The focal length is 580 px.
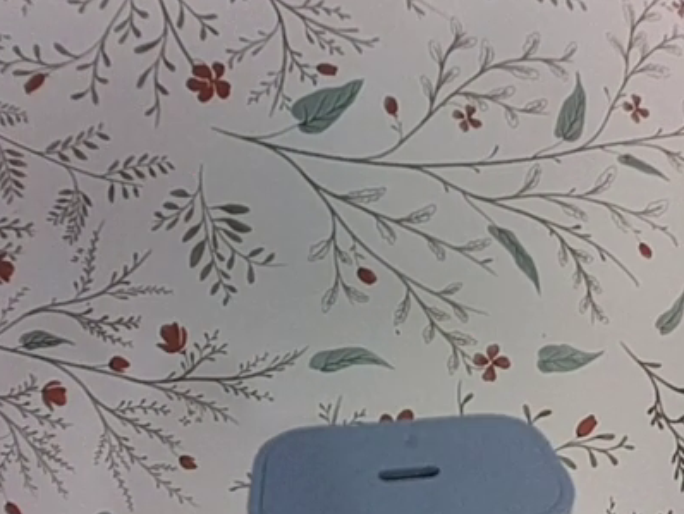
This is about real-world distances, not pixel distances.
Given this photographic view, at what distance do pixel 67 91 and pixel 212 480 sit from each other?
0.172m

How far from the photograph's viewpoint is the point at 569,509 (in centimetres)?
6.3

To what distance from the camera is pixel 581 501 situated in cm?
23.0

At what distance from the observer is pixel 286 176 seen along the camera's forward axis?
9.16 inches

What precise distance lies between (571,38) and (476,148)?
7.8 cm

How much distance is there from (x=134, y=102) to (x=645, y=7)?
0.251 metres

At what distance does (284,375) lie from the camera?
8.87 inches

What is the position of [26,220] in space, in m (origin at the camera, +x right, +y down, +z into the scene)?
(-0.133, -0.016, 0.222)

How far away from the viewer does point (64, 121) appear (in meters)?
0.227

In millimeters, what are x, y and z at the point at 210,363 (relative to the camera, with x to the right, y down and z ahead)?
(-52, 41, 223)

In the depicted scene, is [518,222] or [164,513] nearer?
[164,513]

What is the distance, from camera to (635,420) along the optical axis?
0.235 metres

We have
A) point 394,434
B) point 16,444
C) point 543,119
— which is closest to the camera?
point 394,434

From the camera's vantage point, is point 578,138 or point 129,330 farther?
point 578,138

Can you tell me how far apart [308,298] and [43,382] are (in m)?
0.116

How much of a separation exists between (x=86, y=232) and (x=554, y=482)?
20.8 cm

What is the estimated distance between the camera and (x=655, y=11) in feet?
0.841

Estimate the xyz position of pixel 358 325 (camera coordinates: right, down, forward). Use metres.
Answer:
(0.006, 0.027, 0.229)

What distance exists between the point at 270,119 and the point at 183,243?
61 mm

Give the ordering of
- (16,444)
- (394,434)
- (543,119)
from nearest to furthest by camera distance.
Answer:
(394,434), (16,444), (543,119)

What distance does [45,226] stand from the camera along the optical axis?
22.3cm

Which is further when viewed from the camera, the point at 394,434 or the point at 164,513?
the point at 164,513

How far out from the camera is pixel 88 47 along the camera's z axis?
23.1 centimetres
